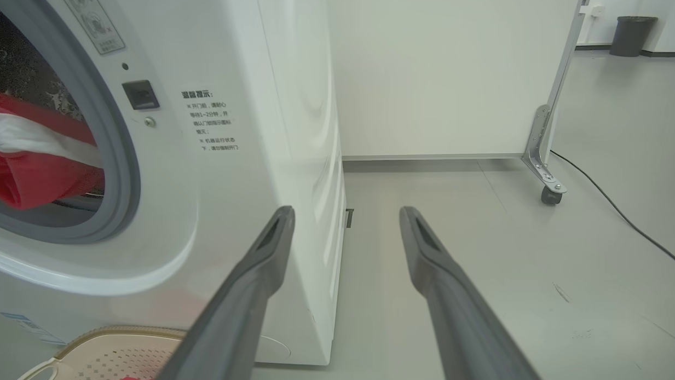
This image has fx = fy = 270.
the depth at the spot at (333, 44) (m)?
roughly 0.684m
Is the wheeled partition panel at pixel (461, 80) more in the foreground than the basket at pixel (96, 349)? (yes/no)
no
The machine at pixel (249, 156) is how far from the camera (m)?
roughly 0.200m
